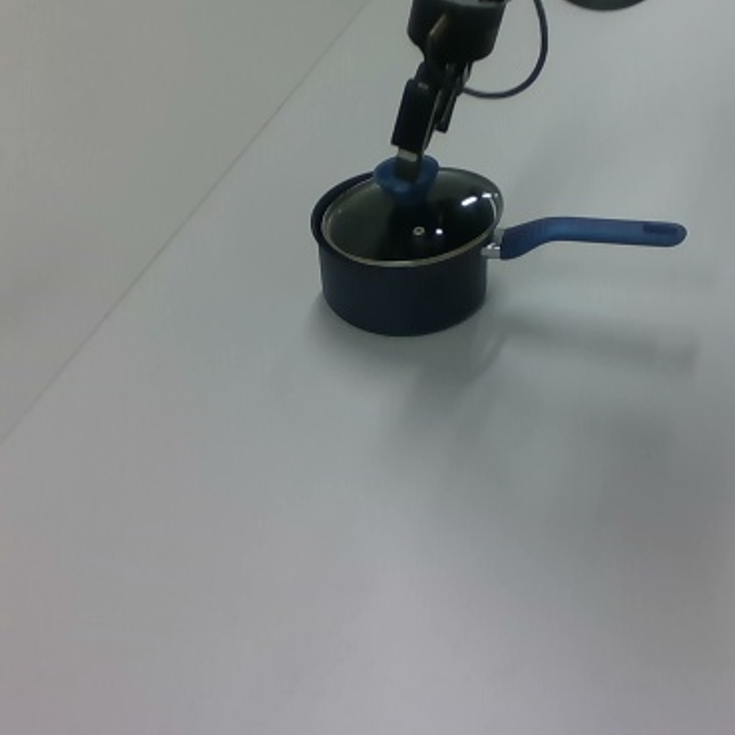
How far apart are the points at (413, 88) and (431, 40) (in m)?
0.04
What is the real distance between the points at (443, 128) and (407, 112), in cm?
13.8
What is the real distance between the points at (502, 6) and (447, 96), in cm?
8.6
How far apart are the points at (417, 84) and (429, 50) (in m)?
0.03
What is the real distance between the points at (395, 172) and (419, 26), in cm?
12.7
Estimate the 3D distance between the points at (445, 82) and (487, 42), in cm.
4.7
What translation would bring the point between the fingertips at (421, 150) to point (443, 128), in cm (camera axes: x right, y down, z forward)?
2.2, -2.3, 3.1
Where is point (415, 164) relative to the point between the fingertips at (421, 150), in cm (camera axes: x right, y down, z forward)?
-0.8, 1.6, -5.0
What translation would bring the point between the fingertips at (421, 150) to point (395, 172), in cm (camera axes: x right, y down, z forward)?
-2.4, 2.3, -4.6
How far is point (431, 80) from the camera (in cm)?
97.5
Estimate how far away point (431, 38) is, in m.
0.97
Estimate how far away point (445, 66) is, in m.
0.98
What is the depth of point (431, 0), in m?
0.95
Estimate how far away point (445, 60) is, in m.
0.97
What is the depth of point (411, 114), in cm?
97.4
